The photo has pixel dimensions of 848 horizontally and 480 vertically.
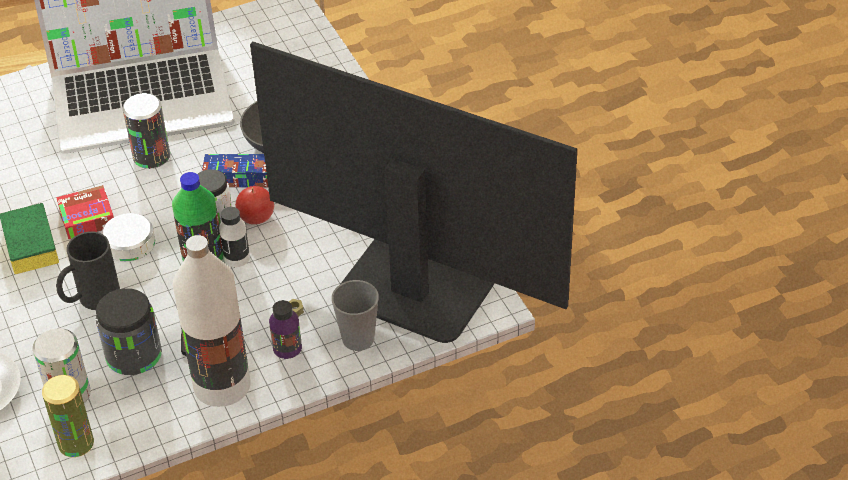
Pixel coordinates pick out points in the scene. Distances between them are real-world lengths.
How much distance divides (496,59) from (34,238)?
179.5 centimetres

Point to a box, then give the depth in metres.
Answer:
[85, 211], 2.722 metres

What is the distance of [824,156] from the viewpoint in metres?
3.912

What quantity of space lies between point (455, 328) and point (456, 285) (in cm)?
9.1

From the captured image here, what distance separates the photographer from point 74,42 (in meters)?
2.976

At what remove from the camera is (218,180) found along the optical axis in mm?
2665

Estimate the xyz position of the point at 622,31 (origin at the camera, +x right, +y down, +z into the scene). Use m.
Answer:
(0.520, -0.546, 4.262)

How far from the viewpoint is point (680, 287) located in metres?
3.627

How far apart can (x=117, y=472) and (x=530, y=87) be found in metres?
2.011

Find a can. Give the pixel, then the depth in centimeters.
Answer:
(68,415), 233.0 centimeters

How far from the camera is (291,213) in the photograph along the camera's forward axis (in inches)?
108.21

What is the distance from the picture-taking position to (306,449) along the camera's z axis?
334.1cm

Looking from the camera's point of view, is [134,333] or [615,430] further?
[615,430]

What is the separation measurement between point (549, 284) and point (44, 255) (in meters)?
0.835

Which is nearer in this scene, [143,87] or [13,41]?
[143,87]

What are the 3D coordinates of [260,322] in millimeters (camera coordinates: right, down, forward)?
(-259, 131, 2579)

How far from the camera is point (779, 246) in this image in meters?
3.708

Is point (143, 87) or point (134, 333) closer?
point (134, 333)

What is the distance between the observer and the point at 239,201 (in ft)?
8.859
